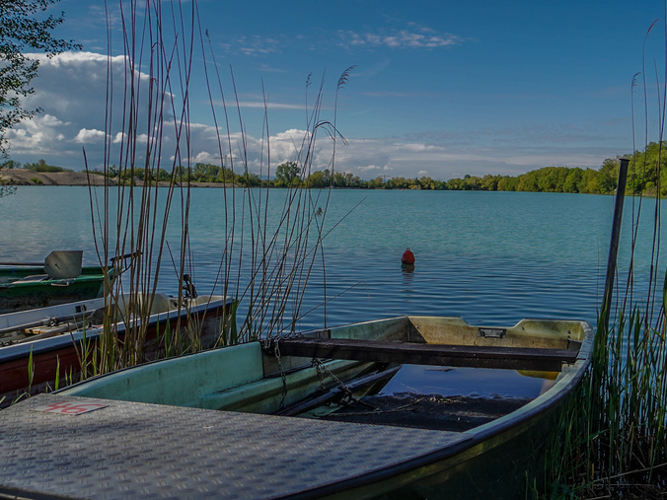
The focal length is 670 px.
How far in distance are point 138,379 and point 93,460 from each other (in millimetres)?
1045

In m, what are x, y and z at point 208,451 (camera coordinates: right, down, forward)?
(-0.30, 0.50, 1.75)

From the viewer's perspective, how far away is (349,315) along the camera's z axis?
10312 mm

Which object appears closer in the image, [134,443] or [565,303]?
[134,443]

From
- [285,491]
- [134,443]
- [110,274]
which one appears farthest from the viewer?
[110,274]

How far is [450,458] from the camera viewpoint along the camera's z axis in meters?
1.75

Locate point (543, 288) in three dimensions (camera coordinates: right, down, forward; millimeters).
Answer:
(4006, 711, 12282)

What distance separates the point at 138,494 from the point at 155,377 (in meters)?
1.38

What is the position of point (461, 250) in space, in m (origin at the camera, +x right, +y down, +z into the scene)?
(3.63, -0.03, 18.25)

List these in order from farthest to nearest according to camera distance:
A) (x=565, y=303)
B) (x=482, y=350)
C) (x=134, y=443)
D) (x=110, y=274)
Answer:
(x=565, y=303) > (x=110, y=274) > (x=482, y=350) > (x=134, y=443)

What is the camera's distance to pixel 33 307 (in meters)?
6.48

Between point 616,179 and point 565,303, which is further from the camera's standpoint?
point 565,303

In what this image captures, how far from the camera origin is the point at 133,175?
3.91 meters

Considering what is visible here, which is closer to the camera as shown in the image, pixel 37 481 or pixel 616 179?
pixel 37 481

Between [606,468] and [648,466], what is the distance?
7.1 inches

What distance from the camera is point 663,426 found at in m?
2.92

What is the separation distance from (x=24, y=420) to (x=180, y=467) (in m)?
0.65

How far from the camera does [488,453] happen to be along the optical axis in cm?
195

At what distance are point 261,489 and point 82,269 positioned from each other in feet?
20.1

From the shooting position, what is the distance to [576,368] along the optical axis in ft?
9.37

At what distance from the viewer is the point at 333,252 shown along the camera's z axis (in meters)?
17.5

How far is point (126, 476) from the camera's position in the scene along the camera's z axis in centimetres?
157

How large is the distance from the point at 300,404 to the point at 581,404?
56.2 inches
